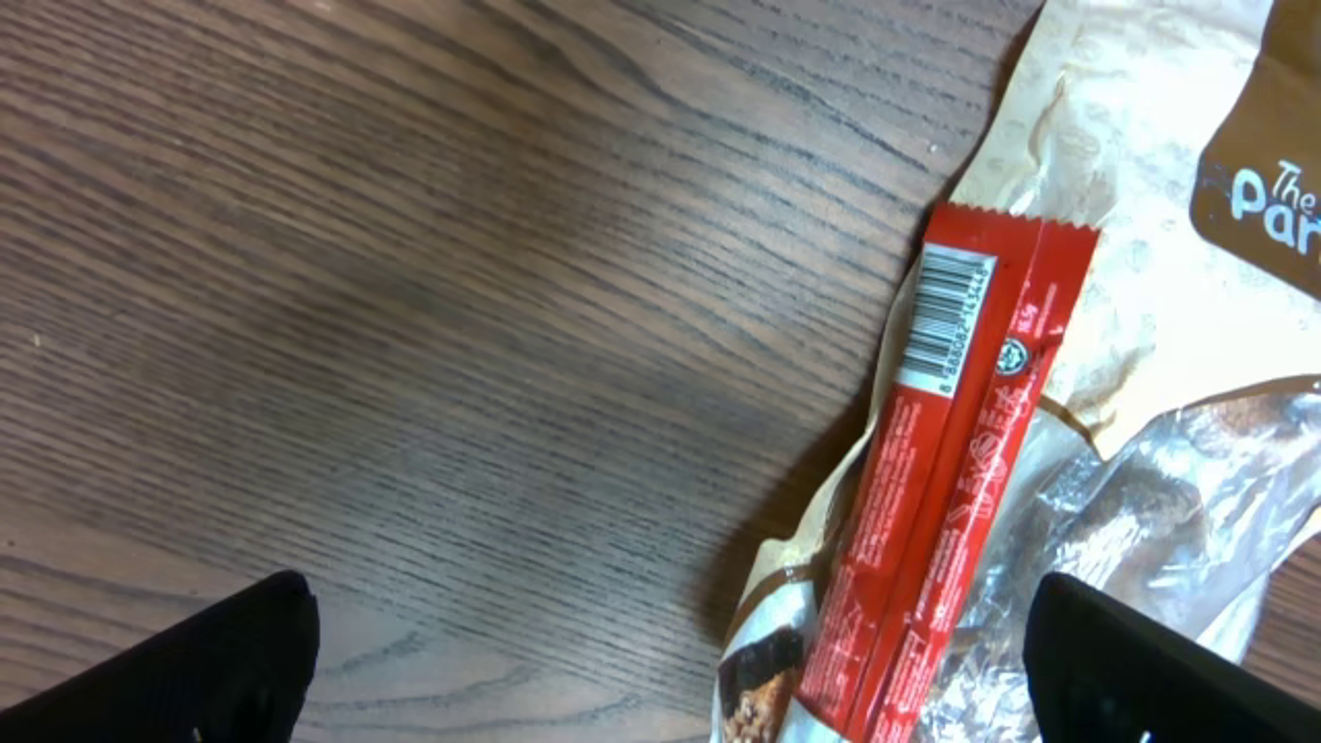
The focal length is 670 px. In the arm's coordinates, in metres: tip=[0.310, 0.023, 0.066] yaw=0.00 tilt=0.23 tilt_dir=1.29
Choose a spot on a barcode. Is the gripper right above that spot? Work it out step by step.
Barcode: at (956, 271)
Where the gripper would land: (640, 437)
Gap right in the picture: about 0.070 m
Gap up in the picture: about 0.044 m
Picture right, in the arm's axes = (cos(yaw), sin(yaw)) = (cos(0.00), sin(0.00)) = (1.000, 0.000)
Picture up, in the arm's axes = (-sin(yaw), cos(yaw)) = (0.000, 1.000)
Move = gap right * picture right + gap up * picture up = 0.070 * (1.000, 0.000) + 0.044 * (0.000, 1.000) = (0.070, 0.044) m
New position = tip + move = (0.310, 0.023) + (0.070, 0.044) = (0.380, 0.067) m
Distance to move = sqrt(0.070^2 + 0.044^2) = 0.083 m
Lined up (within 0.02 m)? 0.083 >= 0.02, so no
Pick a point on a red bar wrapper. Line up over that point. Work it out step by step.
Red bar wrapper: at (993, 316)
Where the gripper would land: (640, 437)
Gap right in the picture: about 0.075 m
Gap up in the picture: about 0.034 m
Picture right, in the arm's axes = (cos(yaw), sin(yaw)) = (cos(0.00), sin(0.00)) = (1.000, 0.000)
Picture up, in the arm's axes = (-sin(yaw), cos(yaw)) = (0.000, 1.000)
Move = gap right * picture right + gap up * picture up = 0.075 * (1.000, 0.000) + 0.034 * (0.000, 1.000) = (0.075, 0.034) m
New position = tip + move = (0.310, 0.023) + (0.075, 0.034) = (0.385, 0.057) m
Distance to move = sqrt(0.075^2 + 0.034^2) = 0.082 m
Lined up to begin with (within 0.02 m)? 0.082 >= 0.02, so no
